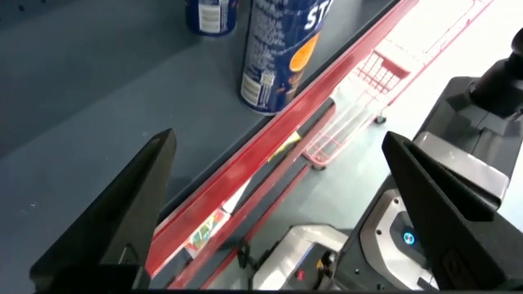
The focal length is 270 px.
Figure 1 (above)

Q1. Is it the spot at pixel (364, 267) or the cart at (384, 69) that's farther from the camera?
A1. cart at (384, 69)

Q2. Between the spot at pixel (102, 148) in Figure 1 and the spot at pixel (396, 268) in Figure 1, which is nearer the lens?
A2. spot at pixel (102, 148) in Figure 1

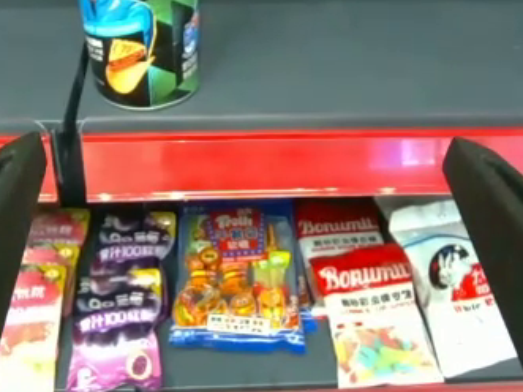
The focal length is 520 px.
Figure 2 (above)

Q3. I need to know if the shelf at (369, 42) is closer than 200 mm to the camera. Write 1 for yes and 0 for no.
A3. 0

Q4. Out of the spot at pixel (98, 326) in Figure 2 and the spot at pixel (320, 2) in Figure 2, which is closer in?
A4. spot at pixel (320, 2) in Figure 2

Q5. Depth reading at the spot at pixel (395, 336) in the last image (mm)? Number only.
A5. 659

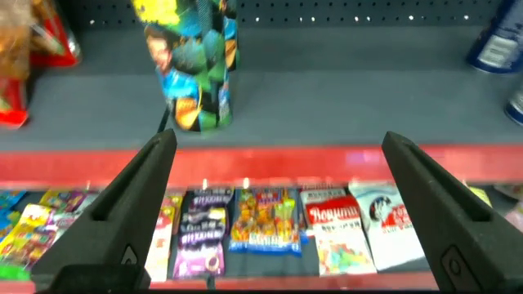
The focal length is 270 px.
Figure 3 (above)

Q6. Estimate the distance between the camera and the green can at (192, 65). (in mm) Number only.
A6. 230

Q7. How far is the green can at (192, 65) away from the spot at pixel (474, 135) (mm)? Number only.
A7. 299

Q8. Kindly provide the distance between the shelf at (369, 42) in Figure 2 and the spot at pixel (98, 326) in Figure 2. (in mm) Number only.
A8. 467

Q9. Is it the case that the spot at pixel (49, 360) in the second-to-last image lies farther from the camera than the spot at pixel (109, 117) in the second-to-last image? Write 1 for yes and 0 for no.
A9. 1

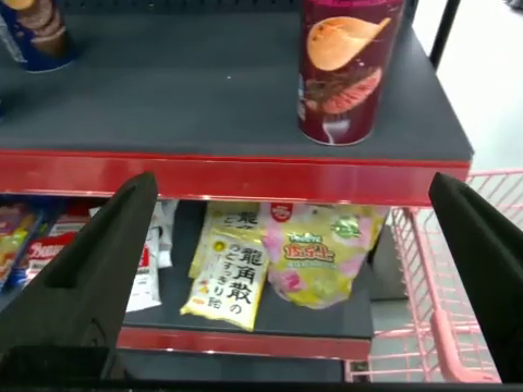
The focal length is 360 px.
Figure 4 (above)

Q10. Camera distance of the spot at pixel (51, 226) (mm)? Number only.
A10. 758

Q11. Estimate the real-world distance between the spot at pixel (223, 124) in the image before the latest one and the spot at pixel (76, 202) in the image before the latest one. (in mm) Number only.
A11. 624

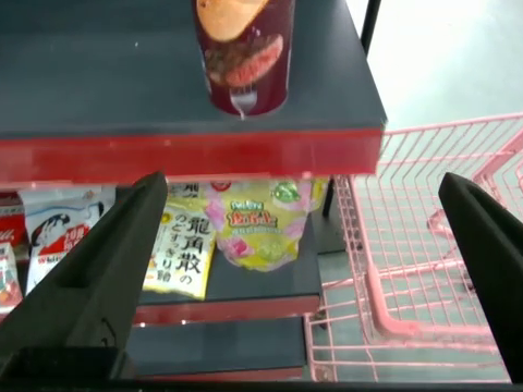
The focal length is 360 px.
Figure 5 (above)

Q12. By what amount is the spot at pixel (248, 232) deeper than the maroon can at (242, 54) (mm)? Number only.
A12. 356

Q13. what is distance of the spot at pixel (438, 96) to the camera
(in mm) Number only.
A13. 1778

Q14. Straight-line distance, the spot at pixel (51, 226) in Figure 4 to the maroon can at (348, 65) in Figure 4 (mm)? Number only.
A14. 737

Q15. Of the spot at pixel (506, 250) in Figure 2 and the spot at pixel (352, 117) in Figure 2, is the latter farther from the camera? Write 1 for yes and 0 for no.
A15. 1

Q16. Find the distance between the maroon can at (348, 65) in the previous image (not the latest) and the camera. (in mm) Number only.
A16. 239

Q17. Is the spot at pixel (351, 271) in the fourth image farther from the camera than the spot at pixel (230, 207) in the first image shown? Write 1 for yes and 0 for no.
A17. 0

